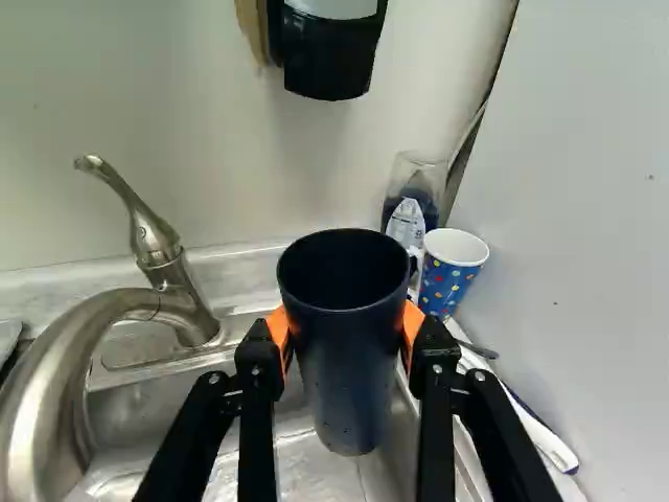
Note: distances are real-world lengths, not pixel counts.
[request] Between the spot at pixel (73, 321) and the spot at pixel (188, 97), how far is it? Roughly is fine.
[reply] Around 26cm.
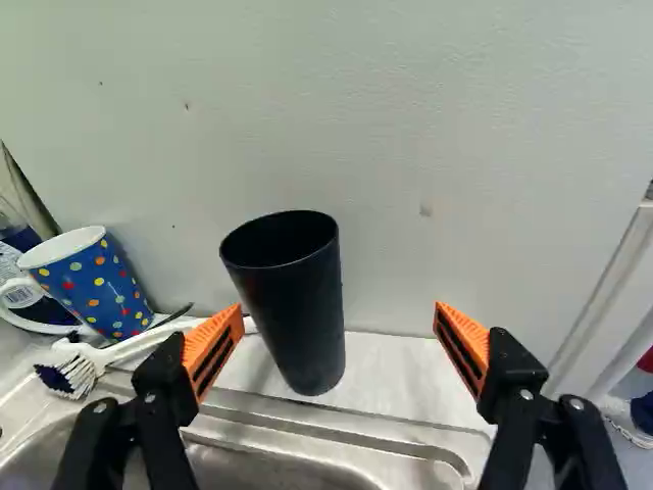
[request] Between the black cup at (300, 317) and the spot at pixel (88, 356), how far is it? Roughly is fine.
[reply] Around 28cm.
